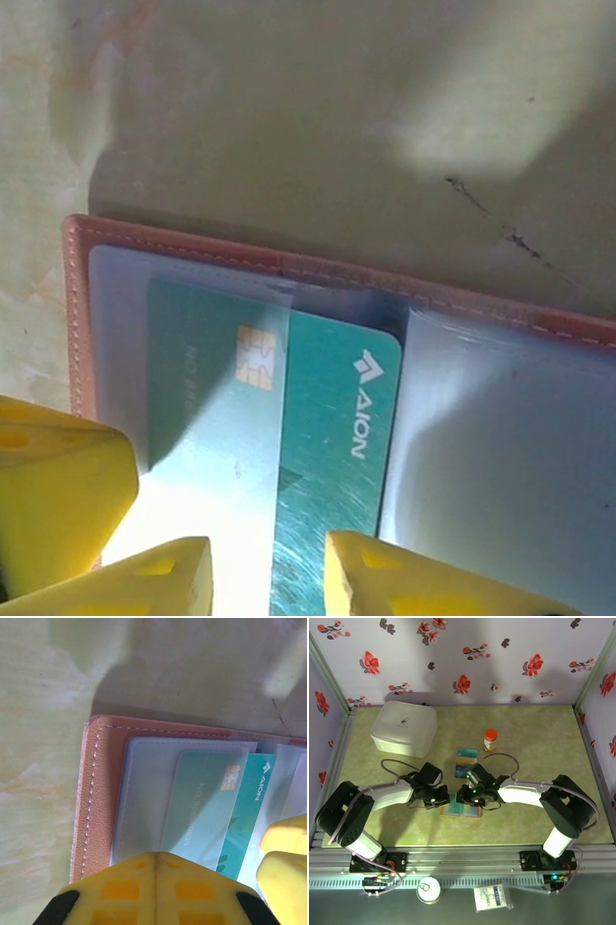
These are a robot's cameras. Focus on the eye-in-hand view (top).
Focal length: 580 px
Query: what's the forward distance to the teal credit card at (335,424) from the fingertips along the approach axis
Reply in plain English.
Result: The gripper's remaining advance to be level with the teal credit card at (335,424) is 1.5 centimetres.
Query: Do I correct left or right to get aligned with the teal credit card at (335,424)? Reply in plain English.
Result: The teal credit card at (335,424) is positioned to the gripper's right.
